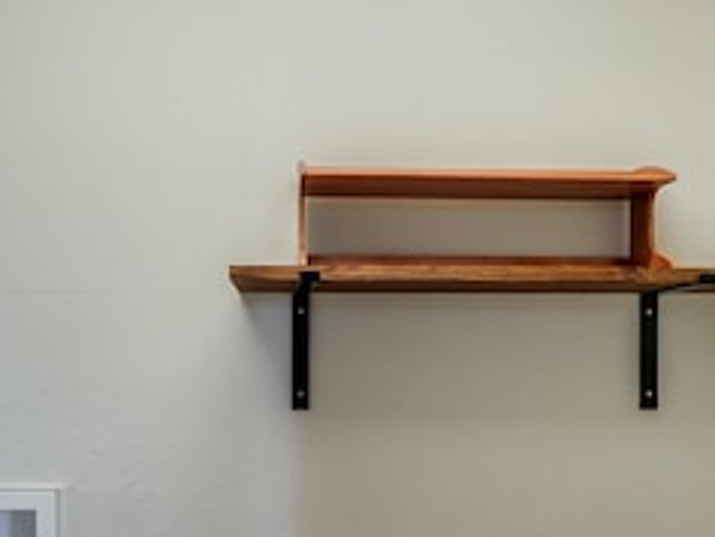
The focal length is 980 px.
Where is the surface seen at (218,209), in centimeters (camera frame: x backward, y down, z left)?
(-233, -13, 33)

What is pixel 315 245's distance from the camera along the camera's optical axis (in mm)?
2323

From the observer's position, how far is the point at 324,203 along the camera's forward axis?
7.66 feet

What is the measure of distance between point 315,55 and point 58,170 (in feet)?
2.16

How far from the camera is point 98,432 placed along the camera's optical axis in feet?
7.38

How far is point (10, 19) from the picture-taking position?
7.67 feet

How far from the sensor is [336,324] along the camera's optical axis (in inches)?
91.0

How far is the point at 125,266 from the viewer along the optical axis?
230 cm

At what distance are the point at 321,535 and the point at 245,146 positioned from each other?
93cm

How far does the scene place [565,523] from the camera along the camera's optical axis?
2304 millimetres

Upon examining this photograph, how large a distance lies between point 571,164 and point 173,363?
1054mm

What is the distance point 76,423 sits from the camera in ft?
7.37

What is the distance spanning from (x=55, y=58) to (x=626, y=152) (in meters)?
1.36

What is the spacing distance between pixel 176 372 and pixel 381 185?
0.64 meters

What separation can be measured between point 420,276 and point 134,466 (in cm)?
83

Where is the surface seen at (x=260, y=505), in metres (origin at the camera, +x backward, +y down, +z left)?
(-2.26, 0.56, 0.23)

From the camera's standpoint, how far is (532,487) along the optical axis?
231cm

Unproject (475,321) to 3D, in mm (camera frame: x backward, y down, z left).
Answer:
(-2340, 131, -276)
